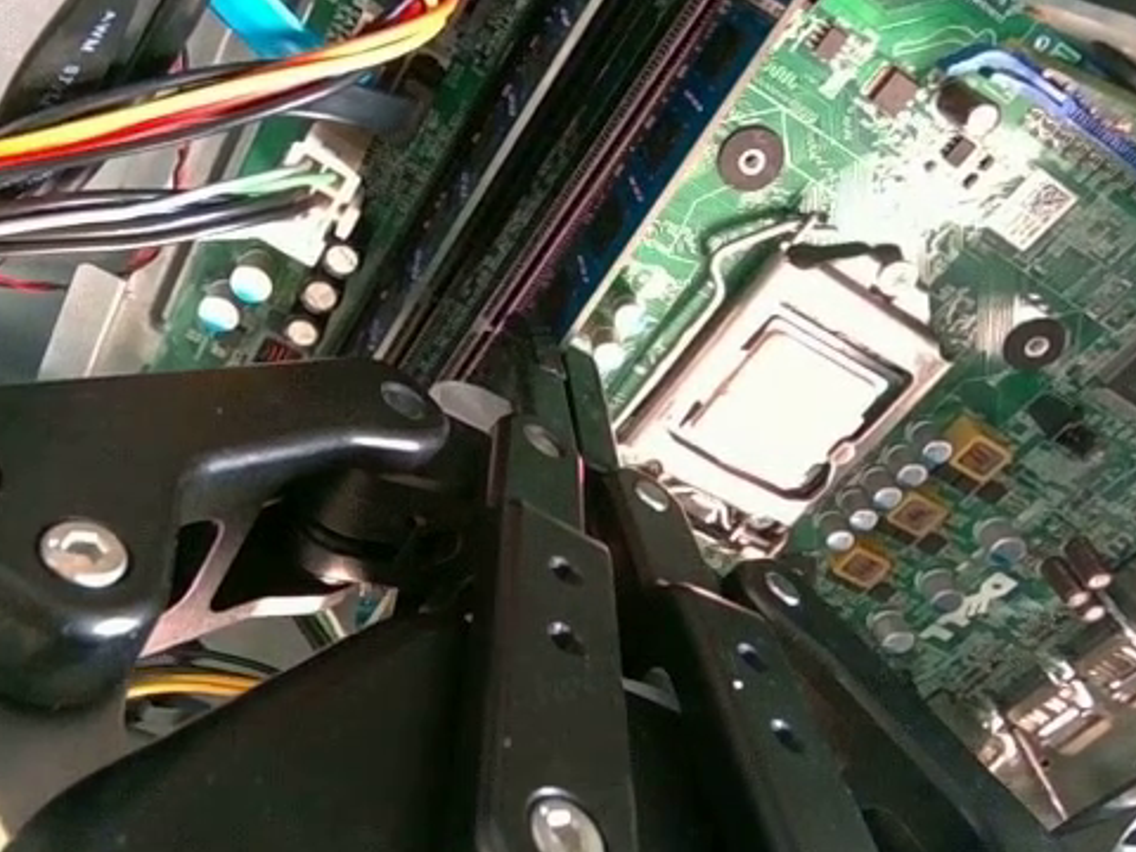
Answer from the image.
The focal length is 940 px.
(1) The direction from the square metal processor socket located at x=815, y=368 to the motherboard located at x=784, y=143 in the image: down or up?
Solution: up
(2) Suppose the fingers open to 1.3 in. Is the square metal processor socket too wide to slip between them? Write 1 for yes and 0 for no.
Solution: 1
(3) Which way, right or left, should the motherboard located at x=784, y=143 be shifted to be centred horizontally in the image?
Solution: left
